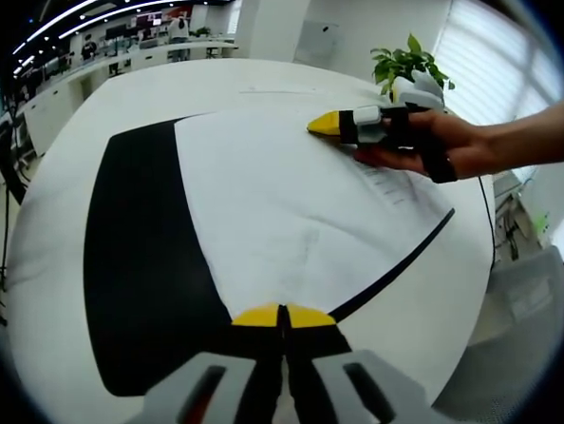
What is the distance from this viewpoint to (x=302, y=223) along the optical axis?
0.166 m

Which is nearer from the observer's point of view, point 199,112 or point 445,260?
point 445,260

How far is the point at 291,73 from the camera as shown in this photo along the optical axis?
631mm

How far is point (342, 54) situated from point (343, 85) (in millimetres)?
2395

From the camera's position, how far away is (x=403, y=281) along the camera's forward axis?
15.3cm

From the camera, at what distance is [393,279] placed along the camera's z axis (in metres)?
0.154

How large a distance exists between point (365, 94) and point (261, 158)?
751 millimetres

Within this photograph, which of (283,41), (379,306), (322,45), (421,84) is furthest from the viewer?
(322,45)

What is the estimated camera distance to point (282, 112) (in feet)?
1.014

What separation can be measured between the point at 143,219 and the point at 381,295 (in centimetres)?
21.0

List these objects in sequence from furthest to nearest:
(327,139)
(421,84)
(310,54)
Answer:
(310,54) > (327,139) > (421,84)

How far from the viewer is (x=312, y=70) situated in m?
0.821

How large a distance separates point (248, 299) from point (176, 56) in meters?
4.819

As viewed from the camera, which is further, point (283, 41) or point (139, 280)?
point (283, 41)

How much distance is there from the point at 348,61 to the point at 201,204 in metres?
3.125

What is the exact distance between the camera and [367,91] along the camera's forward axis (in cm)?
78.9

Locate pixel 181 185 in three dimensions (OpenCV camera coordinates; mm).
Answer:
(-95, -25, 173)

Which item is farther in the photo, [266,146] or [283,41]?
[283,41]

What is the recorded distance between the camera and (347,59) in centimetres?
217.6

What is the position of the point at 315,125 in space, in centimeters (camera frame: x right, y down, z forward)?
(4.3, -11.1, 23.9)

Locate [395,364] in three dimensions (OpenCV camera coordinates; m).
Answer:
(0.088, 0.118, 0.103)

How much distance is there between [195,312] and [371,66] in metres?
2.976

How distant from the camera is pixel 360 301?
13.5 centimetres
